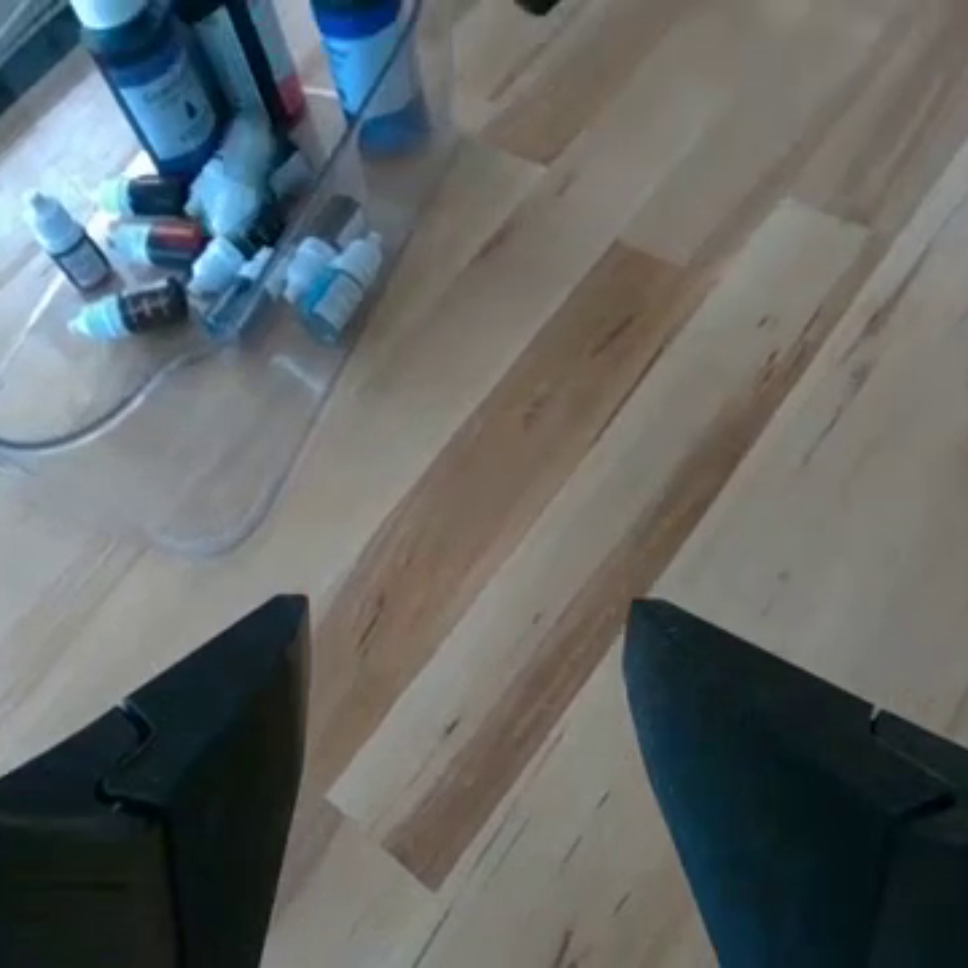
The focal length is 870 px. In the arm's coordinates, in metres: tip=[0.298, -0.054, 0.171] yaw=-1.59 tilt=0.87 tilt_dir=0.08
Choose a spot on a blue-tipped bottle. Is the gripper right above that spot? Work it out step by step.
Blue-tipped bottle: pixel (404, 116)
Spot straight below the gripper: (506, 841)
Offset right in the picture: about -0.025 m
Offset up in the picture: about 0.282 m
Picture right, in the arm's axes = (cos(yaw), sin(yaw)) = (cos(-1.59), sin(-1.59)) = (-0.019, -1.000)
Picture up, in the arm's axes = (-sin(yaw), cos(yaw)) = (1.000, -0.019)
Move = offset right * picture right + offset up * picture up = -0.025 * (-0.019, -1.000) + 0.282 * (1.000, -0.019) = (0.282, 0.020) m
New position = tip + move = (0.298, -0.054) + (0.282, 0.020) = (0.580, -0.034) m
Length of the move = sqrt(0.282^2 + 0.020^2) = 0.283 m
Lined up (within 0.02 m)? 0.283 >= 0.02, so no
